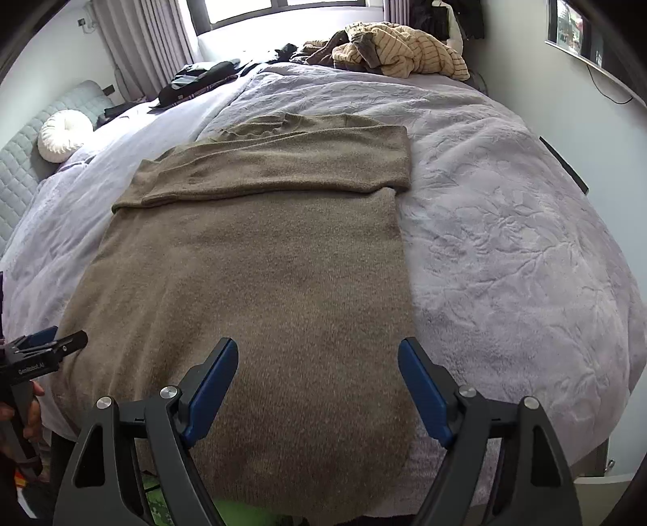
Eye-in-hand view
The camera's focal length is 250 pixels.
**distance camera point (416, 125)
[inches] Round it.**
13 inches

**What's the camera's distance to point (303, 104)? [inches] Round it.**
16 inches

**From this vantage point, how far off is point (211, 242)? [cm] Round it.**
23 centimetres

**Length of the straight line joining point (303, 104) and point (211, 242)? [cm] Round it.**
35 centimetres

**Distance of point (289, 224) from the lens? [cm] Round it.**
23 centimetres

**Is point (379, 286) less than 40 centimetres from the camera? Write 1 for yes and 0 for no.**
1

